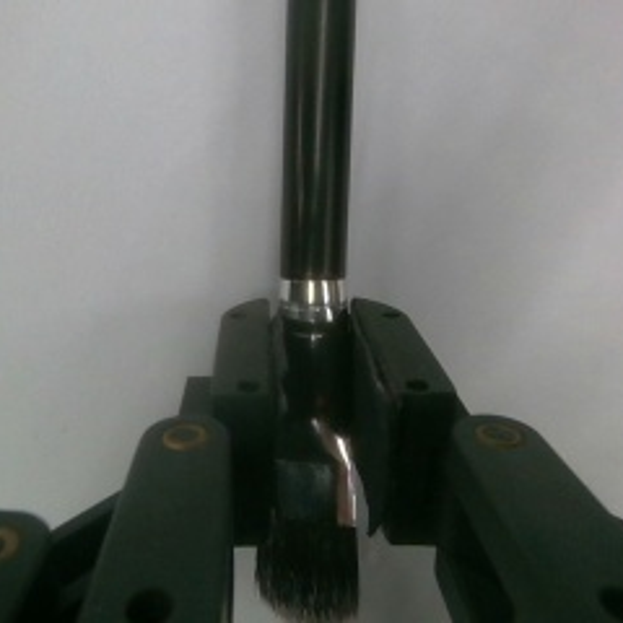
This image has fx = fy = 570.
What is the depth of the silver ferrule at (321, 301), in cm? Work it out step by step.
True size ≈ 1.0 cm
Endpoints: (281, 301), (346, 301)
Size in pixels = 346 − 281 = 65 px
Depth = focal length × true size / size in pixels = 570 × 1.0 / 65 = 8.8 cm
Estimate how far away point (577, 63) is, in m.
0.116
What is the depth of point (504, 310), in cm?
12.0
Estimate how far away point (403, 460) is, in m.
0.073
